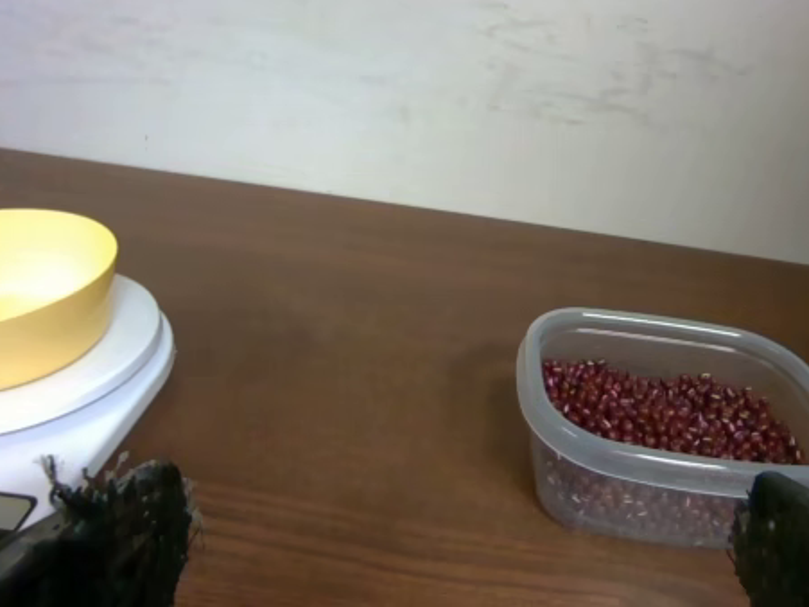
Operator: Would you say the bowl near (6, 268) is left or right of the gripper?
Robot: left
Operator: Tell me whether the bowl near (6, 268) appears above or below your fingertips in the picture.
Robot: above
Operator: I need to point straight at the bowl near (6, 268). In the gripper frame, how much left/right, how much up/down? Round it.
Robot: left 10 inches; down 2 inches
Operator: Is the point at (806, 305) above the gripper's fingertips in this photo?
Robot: yes
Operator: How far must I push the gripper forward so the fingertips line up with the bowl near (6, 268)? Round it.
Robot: 9 inches
